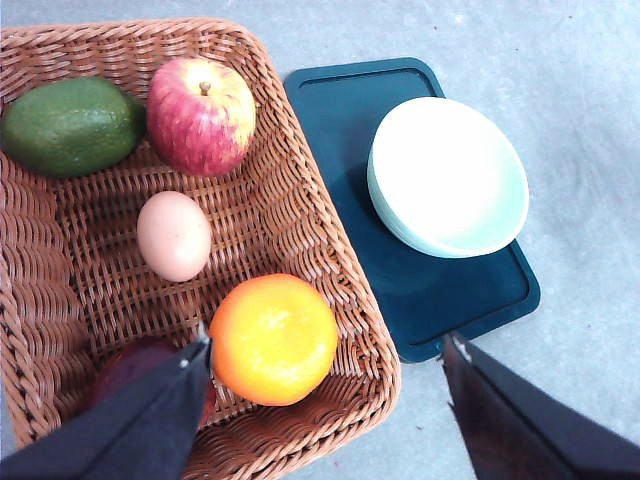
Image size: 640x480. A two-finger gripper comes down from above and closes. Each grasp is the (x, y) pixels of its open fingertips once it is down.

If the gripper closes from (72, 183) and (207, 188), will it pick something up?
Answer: No

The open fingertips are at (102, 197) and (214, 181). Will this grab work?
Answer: No

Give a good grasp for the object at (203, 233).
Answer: [[118, 245], [223, 243]]

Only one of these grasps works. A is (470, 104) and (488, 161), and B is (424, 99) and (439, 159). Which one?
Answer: B

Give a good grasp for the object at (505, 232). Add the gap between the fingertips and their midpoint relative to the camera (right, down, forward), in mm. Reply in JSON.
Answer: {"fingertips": [[374, 117], [428, 196]], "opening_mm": 84, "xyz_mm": [59, -71, 392]}

